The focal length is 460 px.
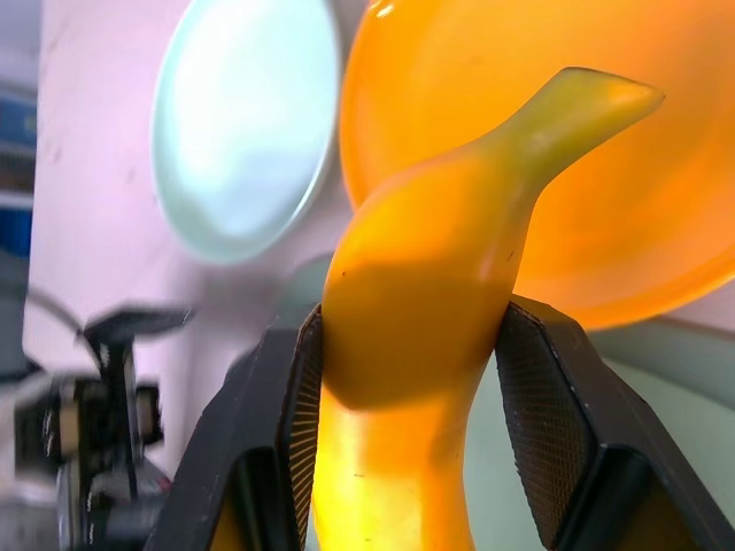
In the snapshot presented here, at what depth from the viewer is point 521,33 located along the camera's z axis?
19.6 cm

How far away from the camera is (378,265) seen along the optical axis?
0.082 m

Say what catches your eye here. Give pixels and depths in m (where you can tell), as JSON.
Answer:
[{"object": "yellow plate", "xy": [642, 150]}, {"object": "banana", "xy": [419, 357], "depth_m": 0.085}]

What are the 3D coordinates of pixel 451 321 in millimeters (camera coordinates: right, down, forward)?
(17, 9, 83)

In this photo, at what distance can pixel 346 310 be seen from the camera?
0.280 feet

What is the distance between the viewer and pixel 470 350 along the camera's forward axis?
8.6cm

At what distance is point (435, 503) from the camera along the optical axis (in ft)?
0.308

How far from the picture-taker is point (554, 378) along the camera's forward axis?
0.068m

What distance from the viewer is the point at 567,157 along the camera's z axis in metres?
0.085

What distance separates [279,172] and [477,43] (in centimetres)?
13.3

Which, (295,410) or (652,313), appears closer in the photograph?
(295,410)

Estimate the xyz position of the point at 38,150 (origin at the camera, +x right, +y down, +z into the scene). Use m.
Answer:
(-0.402, -0.154, 0.561)

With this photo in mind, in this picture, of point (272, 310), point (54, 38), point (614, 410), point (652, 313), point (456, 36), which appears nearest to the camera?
point (614, 410)

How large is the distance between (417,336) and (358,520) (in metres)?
0.043

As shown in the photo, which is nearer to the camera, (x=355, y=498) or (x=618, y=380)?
(x=618, y=380)

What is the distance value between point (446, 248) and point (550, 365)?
0.085 feet

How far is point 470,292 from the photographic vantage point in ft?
0.270

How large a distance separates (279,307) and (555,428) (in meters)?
0.228
